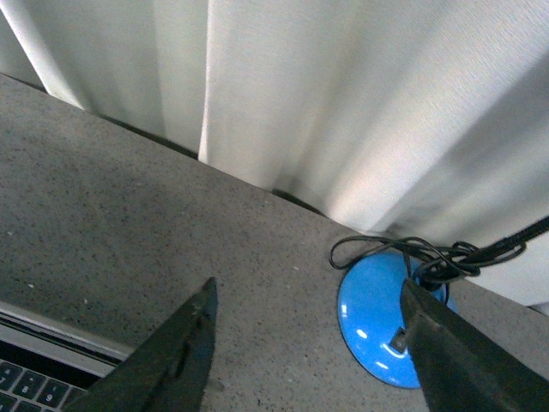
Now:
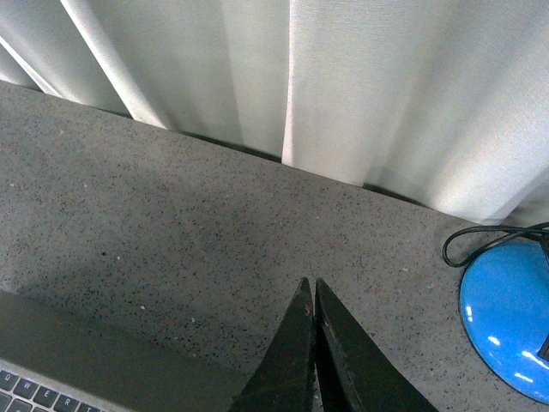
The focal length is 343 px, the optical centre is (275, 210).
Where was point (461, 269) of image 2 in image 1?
[343, 271]
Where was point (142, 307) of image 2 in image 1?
[31, 286]
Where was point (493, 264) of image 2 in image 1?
[368, 269]
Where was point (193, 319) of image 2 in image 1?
[85, 301]
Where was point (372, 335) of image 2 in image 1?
[259, 324]
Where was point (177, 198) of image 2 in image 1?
[86, 180]
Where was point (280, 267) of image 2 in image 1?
[182, 256]
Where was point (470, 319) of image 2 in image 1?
[344, 315]
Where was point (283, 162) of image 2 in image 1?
[199, 159]
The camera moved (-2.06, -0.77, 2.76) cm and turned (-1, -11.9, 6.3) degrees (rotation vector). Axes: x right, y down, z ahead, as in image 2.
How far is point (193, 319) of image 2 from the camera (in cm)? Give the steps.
In image 1: (85, 301)
Lens distortion: small
Without the rotation = (85, 301) rotated by (1, 11.9, -6.3) degrees = (180, 302)
Parallax in y = 302 − 319 = -17 px
Pixels from centre = 302 − 210 = 92 px
Depth = (focal length × move down − pixels from centre × move ahead) ÷ parallax = (343 × (-0.77) − 92 × 2.76) ÷ (-17) = (-264.11 − 253.92) ÷ (-17) = -518.03 ÷ (-17) = 30.5 cm
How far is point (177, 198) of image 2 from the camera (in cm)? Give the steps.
In image 1: (86, 180)
Lens distortion: small
Without the rotation = (86, 180) rotated by (1, 11.9, -6.3) degrees = (168, 192)
Parallax in x = 168 − 177 = -9 px, too small to triangulate
Estimated depth ≈ 36.1 cm
